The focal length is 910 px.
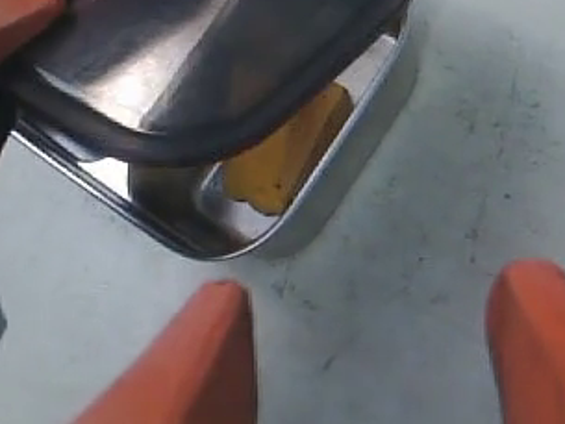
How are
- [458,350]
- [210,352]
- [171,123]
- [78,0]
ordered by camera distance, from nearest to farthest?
[210,352]
[171,123]
[78,0]
[458,350]

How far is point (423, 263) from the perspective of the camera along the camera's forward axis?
1.313ft

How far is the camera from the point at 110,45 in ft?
1.012

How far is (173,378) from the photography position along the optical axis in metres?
0.094

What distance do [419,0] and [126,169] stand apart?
0.159 meters

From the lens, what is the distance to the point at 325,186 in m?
0.389

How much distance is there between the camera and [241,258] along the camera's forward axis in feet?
1.429

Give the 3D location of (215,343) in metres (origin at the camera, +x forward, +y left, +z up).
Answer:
(0.100, 0.007, -0.014)

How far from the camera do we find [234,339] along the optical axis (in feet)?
0.351

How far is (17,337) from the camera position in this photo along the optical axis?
1.544 ft

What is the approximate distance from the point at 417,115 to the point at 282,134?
0.064 metres

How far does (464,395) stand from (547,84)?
13.9cm

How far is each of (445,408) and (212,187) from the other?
0.492ft

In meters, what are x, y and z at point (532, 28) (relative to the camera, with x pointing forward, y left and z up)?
(0.407, -0.115, 0.084)

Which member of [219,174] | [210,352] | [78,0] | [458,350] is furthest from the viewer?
[219,174]

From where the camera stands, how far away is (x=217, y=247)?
0.403m

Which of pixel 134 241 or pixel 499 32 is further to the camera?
pixel 134 241

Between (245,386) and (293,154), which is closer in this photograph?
(245,386)

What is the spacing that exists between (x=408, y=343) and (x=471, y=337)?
0.027 meters

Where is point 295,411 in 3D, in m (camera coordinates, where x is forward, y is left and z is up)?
(0.407, -0.006, -0.085)

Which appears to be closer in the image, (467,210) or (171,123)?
(171,123)

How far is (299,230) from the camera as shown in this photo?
1.315 feet

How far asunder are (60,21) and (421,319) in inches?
7.55
